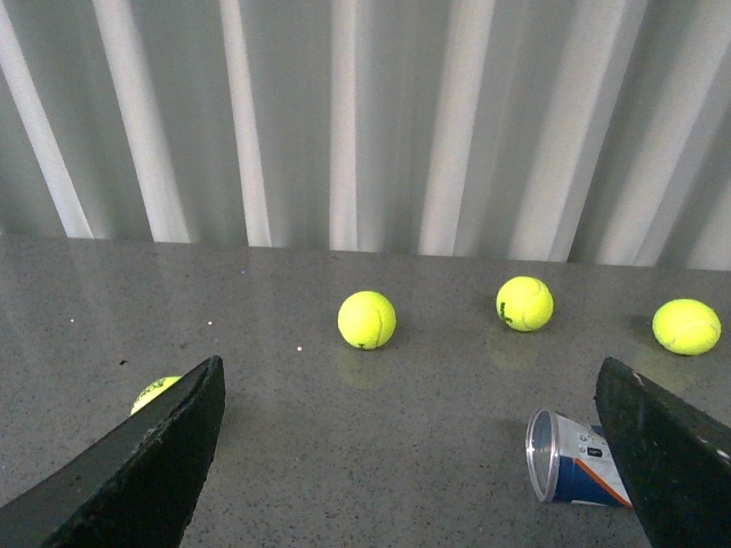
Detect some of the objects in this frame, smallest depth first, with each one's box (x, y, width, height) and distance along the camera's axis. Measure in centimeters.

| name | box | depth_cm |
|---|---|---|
| blue and silver can | [525, 408, 107, 100] | 34.4 |
| yellow tennis ball | [338, 291, 58, 58] | 50.9 |
| yellow tennis ball | [652, 299, 69, 56] | 53.3 |
| yellow tennis ball | [496, 276, 58, 56] | 55.6 |

